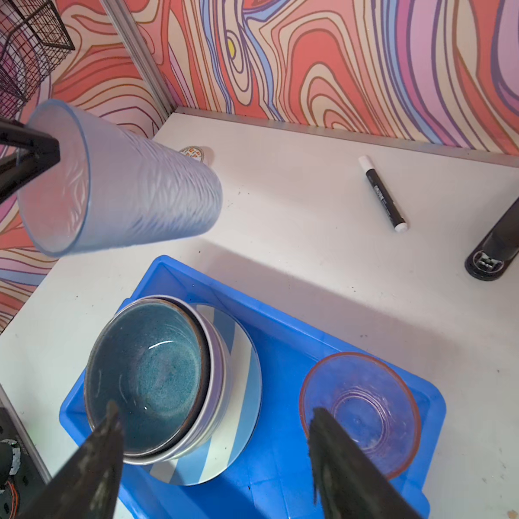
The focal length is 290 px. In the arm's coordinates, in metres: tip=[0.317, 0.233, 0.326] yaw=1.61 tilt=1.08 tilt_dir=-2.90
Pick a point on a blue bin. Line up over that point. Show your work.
Blue bin: pixel (264, 487)
Going straight down, the gripper lands at: (307, 447)
Offset right in the image ≈ -0.055 m
Offset up in the image ≈ -0.036 m
Image right, in the arm's axes = (cos(yaw), sin(yaw)) = (cos(1.61), sin(1.61)) = (-0.039, 0.999)
Image up, in the arm's axes = (-sin(yaw), cos(yaw)) = (-0.999, -0.039)
Move = offset right × image right + offset up × image up = -0.055 × (-0.039, 0.999) + (-0.036) × (-0.999, -0.039) = (0.038, -0.054) m
New position = tip + move = (0.317, 0.233) + (0.038, -0.054) = (0.355, 0.179) m
Length of the move = √(0.038² + (-0.054)²) = 0.066 m
Lined up before moving (within 0.02 m)? 0.066 ≥ 0.02, so no
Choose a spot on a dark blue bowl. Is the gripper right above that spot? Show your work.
Dark blue bowl: pixel (148, 368)
Going straight down, the gripper lands at: (307, 447)
Offset right in the image ≈ -0.168 m
Offset up in the image ≈ 0.079 m
Image right, in the arm's axes = (cos(yaw), sin(yaw)) = (cos(1.61), sin(1.61)) = (-0.039, 0.999)
Image up, in the arm's axes = (-sin(yaw), cos(yaw)) = (-0.999, -0.039)
Move = offset right × image right + offset up × image up = -0.168 × (-0.039, 0.999) + 0.079 × (-0.999, -0.039) = (-0.072, -0.171) m
New position = tip + move = (0.317, 0.233) + (-0.072, -0.171) = (0.245, 0.062) m
Length of the move = √((-0.072)² + (-0.171)²) = 0.186 m
Lined up (within 0.02 m)? 0.186 ≥ 0.02, so no
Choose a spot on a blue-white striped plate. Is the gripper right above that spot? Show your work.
Blue-white striped plate: pixel (203, 463)
Going straight down, the gripper lands at: (307, 447)
Offset right in the image ≈ -0.116 m
Offset up in the image ≈ -0.013 m
Image right, in the arm's axes = (cos(yaw), sin(yaw)) = (cos(1.61), sin(1.61)) = (-0.039, 0.999)
Image up, in the arm's axes = (-sin(yaw), cos(yaw)) = (-0.999, -0.039)
Move = offset right × image right + offset up × image up = -0.116 × (-0.039, 0.999) + (-0.013) × (-0.999, -0.039) = (0.018, -0.115) m
New position = tip + move = (0.317, 0.233) + (0.018, -0.115) = (0.335, 0.118) m
Length of the move = √(0.018² + (-0.115)²) = 0.116 m
Lined up (within 0.02 m)? 0.116 ≥ 0.02, so no
